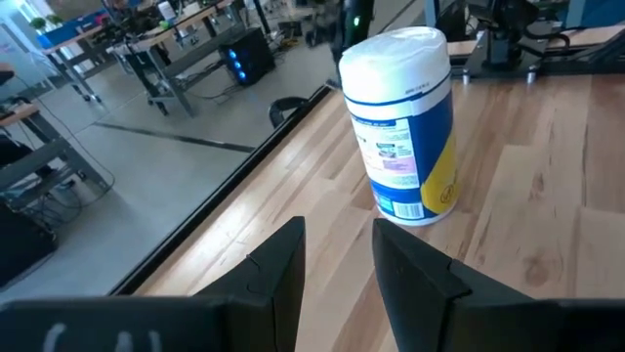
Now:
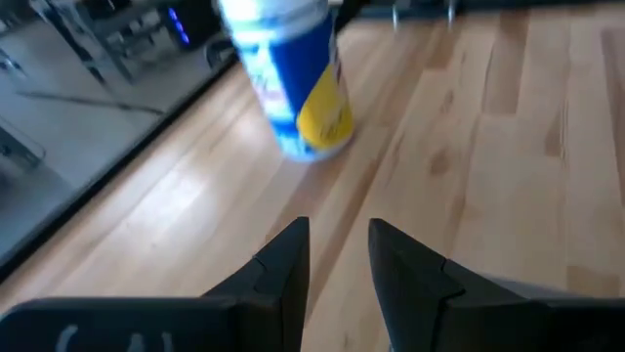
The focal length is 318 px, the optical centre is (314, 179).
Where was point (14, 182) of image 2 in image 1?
[86, 206]
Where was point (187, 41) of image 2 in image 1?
[243, 78]
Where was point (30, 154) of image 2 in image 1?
[103, 181]
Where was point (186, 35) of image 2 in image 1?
[242, 73]
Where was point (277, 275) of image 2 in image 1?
on the gripper
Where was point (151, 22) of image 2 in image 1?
[212, 62]
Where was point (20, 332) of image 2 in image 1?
on the gripper
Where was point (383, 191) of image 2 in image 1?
hidden
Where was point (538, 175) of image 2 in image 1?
out of view
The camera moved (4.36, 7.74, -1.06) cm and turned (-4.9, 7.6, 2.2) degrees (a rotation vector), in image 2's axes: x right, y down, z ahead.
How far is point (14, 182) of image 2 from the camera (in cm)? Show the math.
Match in image 1: (86, 206)
Lens distortion: small
With the camera's turn undone = (86, 206) rotated by (4.9, -7.6, -2.2) degrees = (17, 191)
Disparity in y = 191 - 182 = 9 px, too small to triangulate
Depth by eye: about 269.9 cm
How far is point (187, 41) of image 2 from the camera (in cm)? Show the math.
Match in image 1: (243, 78)
Lens distortion: small
With the camera's turn undone = (243, 78) rotated by (4.9, -7.6, -2.2) degrees = (189, 46)
Disparity in y = 46 - 41 = 5 px, too small to triangulate
Depth by eye: about 378.6 cm
